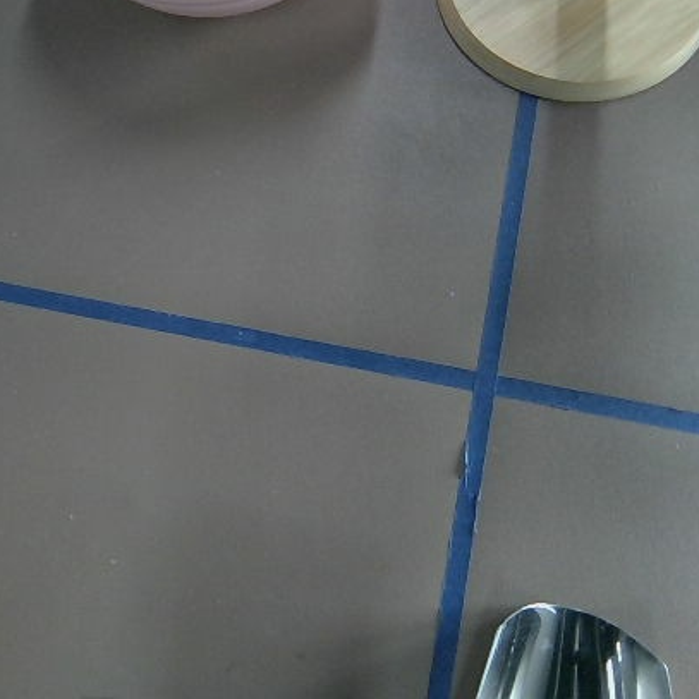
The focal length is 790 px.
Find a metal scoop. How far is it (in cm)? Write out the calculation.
Location: (553, 651)
Opposite edges: (492, 651), (650, 651)
Size in pixels = 650 - 492 = 158 px
Real size ≈ 6.7 cm
Depth = focal length * real size / size in pixels = 790 * 6.7 / 158 = 33.5 cm
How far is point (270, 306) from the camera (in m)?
0.409
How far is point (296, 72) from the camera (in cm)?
44.6
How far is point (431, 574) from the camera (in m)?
0.367
